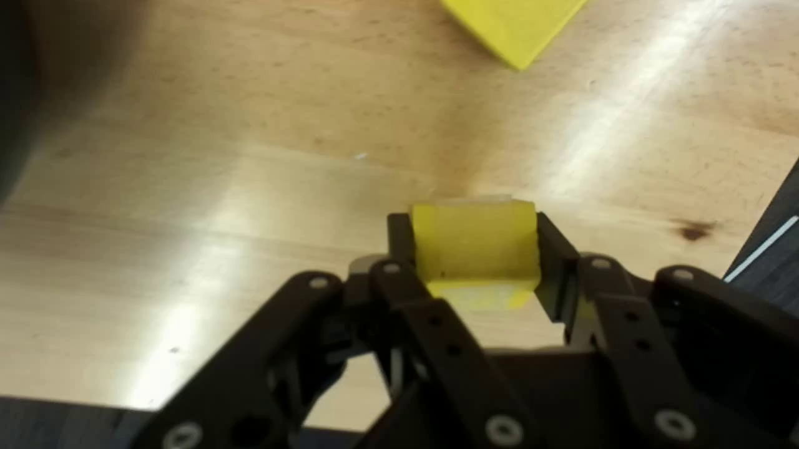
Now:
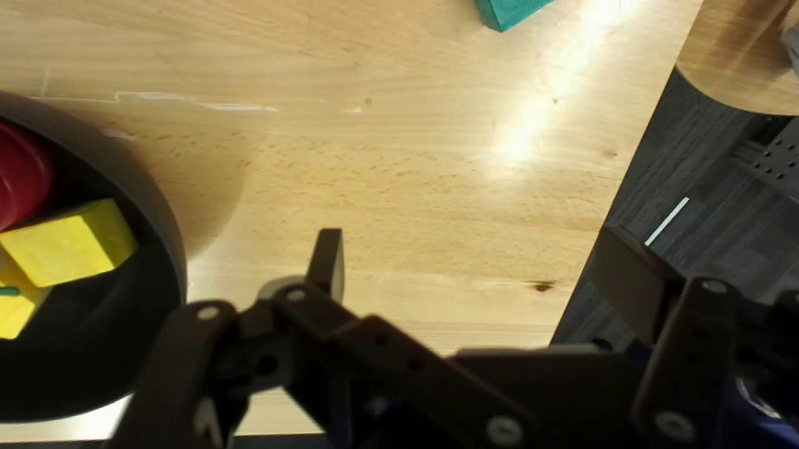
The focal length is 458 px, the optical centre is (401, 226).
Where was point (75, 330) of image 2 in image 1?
out of view
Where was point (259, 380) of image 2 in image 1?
on the gripper
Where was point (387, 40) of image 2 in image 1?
out of view
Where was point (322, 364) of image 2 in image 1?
on the gripper
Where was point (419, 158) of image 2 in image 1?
out of view
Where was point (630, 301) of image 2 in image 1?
on the gripper
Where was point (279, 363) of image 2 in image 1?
on the gripper
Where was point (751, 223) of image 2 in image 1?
out of view
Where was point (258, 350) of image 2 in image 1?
on the gripper
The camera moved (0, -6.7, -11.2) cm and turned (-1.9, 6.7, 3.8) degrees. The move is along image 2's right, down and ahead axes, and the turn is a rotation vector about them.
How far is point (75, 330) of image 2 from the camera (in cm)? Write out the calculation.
In image 1: out of view, so can't triangulate
Estimated depth ≈ 27.3 cm
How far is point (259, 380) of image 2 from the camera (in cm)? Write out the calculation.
In image 1: it moves with the camera, so can't triangulate
Estimated depth ≈ 11.3 cm
